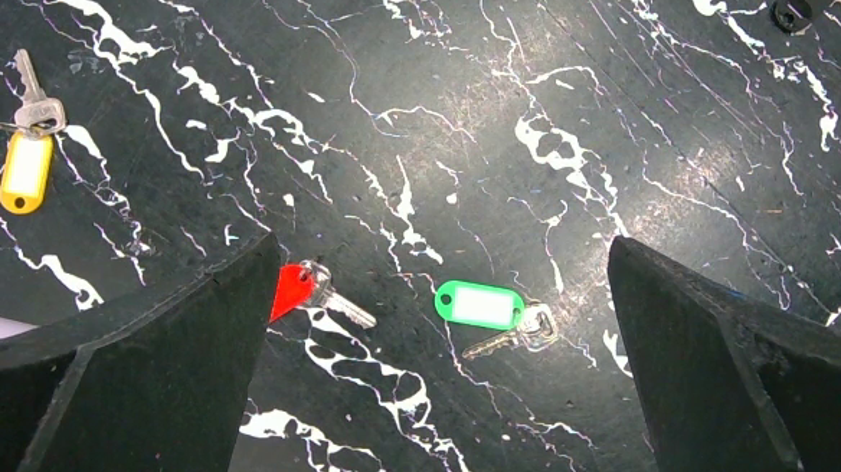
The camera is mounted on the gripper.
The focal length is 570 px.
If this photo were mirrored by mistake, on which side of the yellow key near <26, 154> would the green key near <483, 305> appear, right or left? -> left
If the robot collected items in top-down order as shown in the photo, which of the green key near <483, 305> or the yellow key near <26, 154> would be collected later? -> the green key
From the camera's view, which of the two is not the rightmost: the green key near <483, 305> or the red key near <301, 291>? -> the red key
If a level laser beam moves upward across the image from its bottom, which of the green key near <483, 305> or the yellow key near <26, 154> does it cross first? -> the green key
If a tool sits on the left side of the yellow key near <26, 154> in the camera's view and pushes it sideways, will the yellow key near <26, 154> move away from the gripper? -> no
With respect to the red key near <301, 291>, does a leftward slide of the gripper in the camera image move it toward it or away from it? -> toward it
